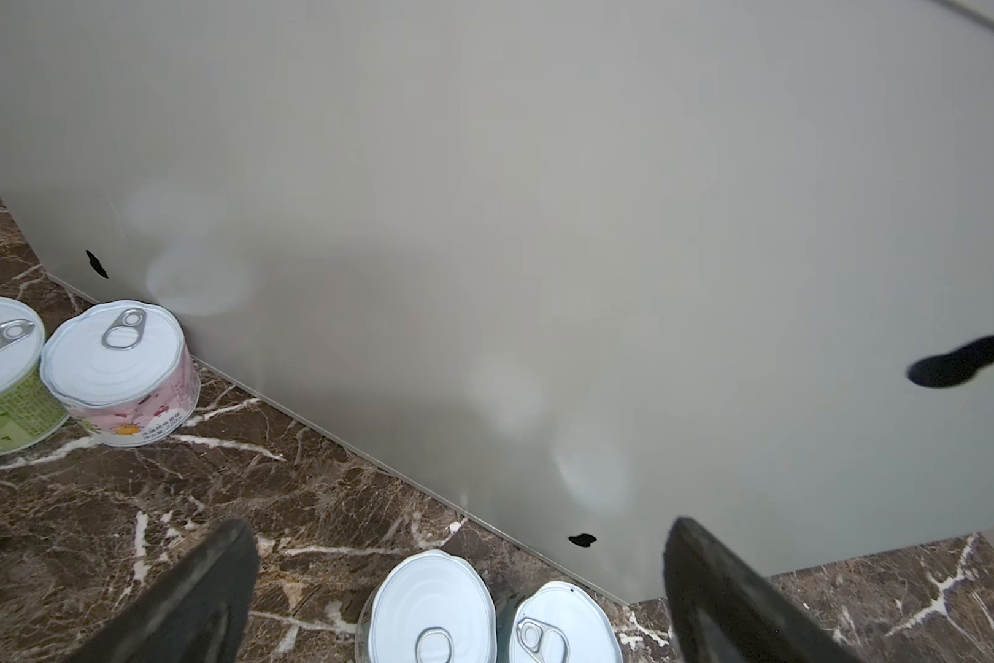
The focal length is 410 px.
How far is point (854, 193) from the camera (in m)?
0.10
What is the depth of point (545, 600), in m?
0.26
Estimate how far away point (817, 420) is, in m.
0.15
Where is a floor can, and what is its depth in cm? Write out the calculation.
Pixel: (554, 630)
Edge pixels: (497, 629), (612, 629)
Apparent size = 612 − 497 = 115 px
Real size ≈ 7.4 cm
Depth = focal length × real size ÷ apparent size = 410 × 7.4 ÷ 115 = 26.4 cm
